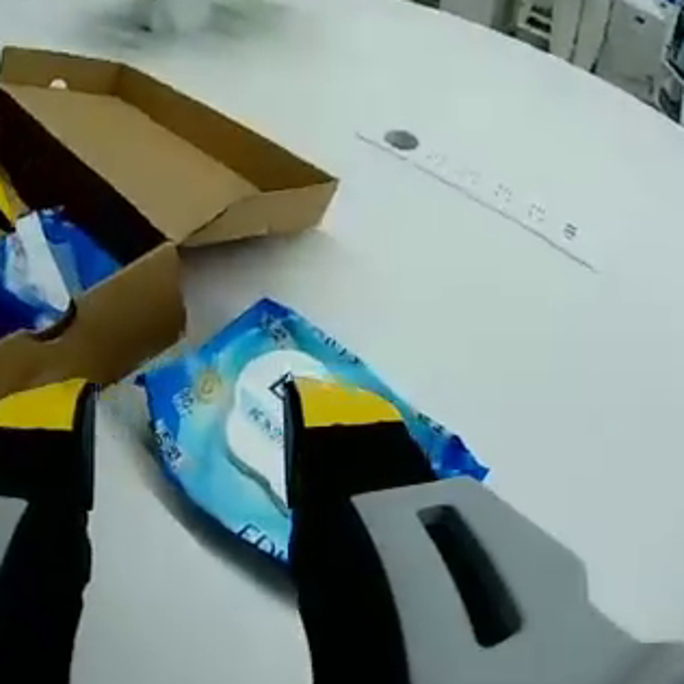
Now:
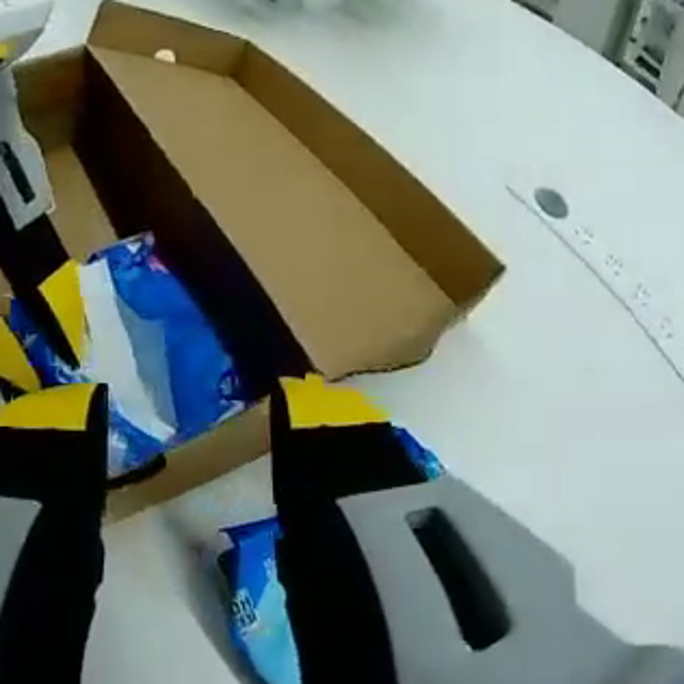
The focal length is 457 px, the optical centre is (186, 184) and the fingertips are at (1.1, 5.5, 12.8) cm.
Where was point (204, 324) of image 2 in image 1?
[103, 253]
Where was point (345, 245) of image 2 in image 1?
[202, 185]
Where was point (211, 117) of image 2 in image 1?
[100, 123]
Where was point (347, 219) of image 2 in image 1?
[210, 173]
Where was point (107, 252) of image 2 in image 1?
[31, 212]
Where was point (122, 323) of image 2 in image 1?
[49, 251]
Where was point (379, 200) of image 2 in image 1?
[234, 157]
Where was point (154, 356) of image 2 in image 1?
[69, 268]
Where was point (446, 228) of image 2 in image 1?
[285, 162]
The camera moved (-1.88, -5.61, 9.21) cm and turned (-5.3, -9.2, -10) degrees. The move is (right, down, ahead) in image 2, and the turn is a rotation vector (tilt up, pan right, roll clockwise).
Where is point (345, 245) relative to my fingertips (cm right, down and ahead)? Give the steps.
Match in image 1: (202, 185)
Lens distortion: small
With the camera's turn undone = (202, 185) rotated by (5.3, 9.2, 10) degrees = (280, 152)
Disparity in y = 152 - 245 = -93 px
Pixels from centre = 152 - 184 = -32 px
Depth = (focal length * move down - pixels from centre * move ahead) / disparity = (457 * (-5.61) - (-32) * 9.21) / (-93) = (-2563.77 - (-294.72)) / (-93) = -2269.05 / (-93) = 24.4 cm
Right of the camera: about 8.9 cm
Down from the camera: about 3.4 cm
From the fingertips = (right, down, depth) - fingertips = (8.9, 3.4, 24.4) - (1.1, 5.5, 12.8) = (7.8, -2.1, 11.6) cm
Between the fingers? no
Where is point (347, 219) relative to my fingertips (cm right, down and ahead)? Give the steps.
Match in image 1: (210, 173)
Lens distortion: small
With the camera's turn undone = (210, 173) rotated by (5.3, 9.2, 10) degrees = (290, 141)
Disparity in y = 141 - 219 = -78 px
Pixels from centre = 141 - 184 = -43 px
Depth = (focal length * move down - pixels from centre * move ahead) / disparity = (457 * (-5.61) - (-43) * 9.21) / (-78) = (-2563.77 - (-396.03)) / (-78) = -2167.74 / (-78) = 27.8 cm
Right of the camera: about 10.2 cm
Down from the camera: about 2.2 cm
From the fingertips = (right, down, depth) - fingertips = (10.2, 2.2, 27.8) - (1.1, 5.5, 12.8) = (9.1, -3.3, 15.0) cm
Between the fingers? no
